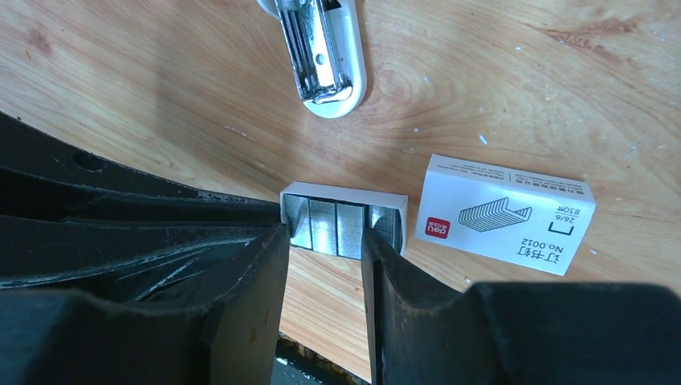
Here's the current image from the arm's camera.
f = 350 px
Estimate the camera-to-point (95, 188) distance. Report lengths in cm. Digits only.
11.6
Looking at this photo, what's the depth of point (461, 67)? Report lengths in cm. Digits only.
12.1
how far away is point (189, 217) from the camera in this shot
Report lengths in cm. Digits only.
13.9
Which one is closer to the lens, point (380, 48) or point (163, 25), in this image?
point (380, 48)
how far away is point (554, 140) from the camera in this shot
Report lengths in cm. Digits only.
11.9
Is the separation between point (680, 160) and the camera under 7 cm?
No
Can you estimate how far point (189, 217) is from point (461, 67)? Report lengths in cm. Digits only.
11.8
